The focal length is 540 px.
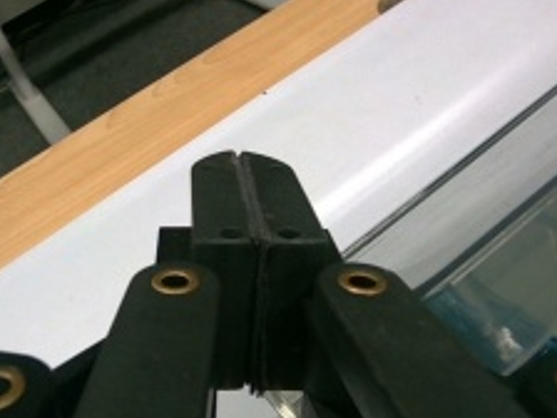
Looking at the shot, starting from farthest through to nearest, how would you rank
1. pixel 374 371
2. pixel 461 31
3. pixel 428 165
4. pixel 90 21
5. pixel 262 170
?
pixel 90 21, pixel 461 31, pixel 428 165, pixel 262 170, pixel 374 371

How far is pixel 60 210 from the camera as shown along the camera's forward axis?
0.33 m

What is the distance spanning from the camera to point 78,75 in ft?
5.35

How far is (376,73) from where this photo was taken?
1.110 ft

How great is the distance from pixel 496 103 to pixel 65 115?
4.656 ft

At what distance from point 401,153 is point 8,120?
60.52 inches

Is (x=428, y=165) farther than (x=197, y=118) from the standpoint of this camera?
No

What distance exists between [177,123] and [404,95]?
147 mm

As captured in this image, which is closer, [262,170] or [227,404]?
[262,170]

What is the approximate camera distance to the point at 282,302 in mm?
88

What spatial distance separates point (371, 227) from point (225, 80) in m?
0.18

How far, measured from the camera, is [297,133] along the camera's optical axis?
0.31 metres

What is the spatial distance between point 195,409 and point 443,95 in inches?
11.51

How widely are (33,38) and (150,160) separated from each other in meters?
1.78

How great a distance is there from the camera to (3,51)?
1407 millimetres

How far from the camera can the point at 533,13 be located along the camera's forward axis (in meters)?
0.35

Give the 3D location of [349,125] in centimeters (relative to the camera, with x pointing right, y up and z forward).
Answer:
(3.8, 4.6, 31.1)

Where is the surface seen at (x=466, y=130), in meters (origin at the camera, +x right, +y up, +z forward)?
(0.096, 0.040, 0.298)

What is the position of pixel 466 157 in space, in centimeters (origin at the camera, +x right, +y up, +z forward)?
(9.1, 2.5, 28.4)

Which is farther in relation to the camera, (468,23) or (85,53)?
(85,53)

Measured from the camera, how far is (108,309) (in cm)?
24.9

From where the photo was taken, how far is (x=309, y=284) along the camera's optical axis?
0.09 metres

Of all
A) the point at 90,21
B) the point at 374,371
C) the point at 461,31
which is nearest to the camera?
the point at 374,371
